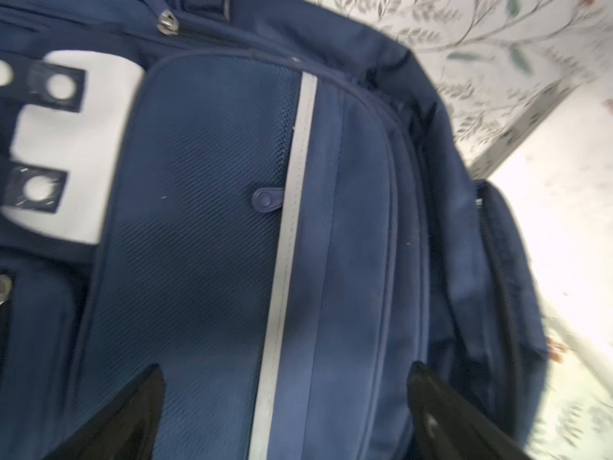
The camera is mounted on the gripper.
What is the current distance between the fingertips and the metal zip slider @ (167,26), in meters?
0.204 meters

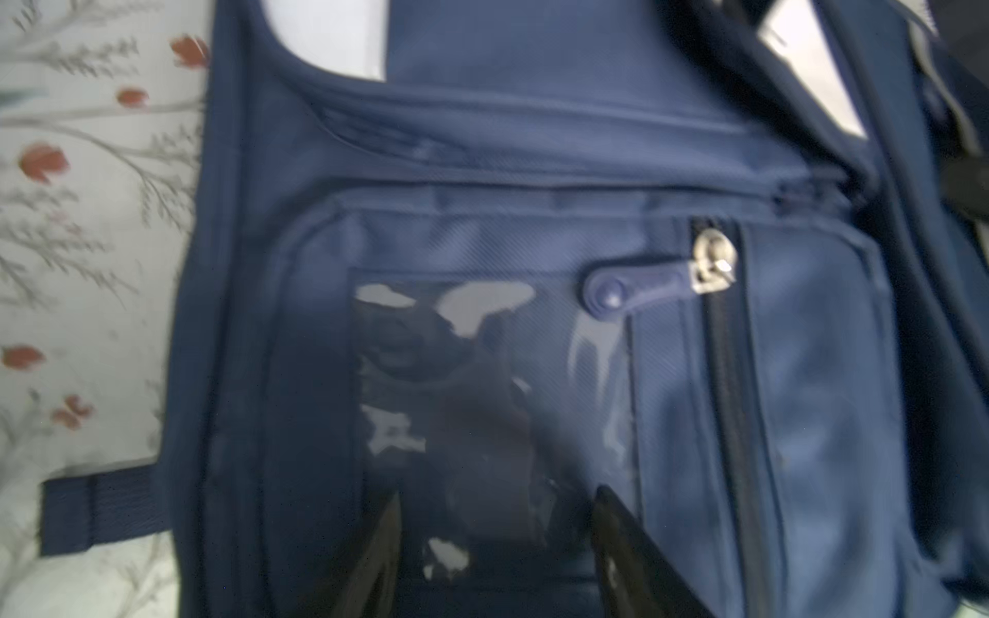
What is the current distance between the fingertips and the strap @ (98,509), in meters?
0.157 meters

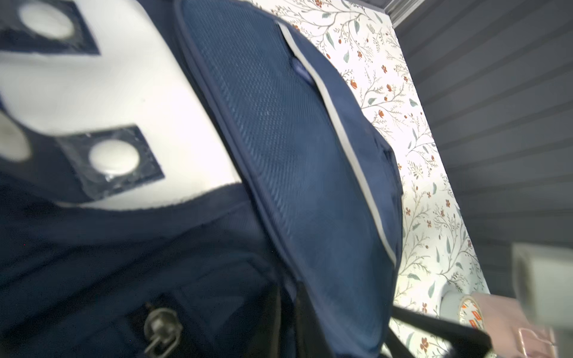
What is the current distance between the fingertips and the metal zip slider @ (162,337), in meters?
0.049 meters

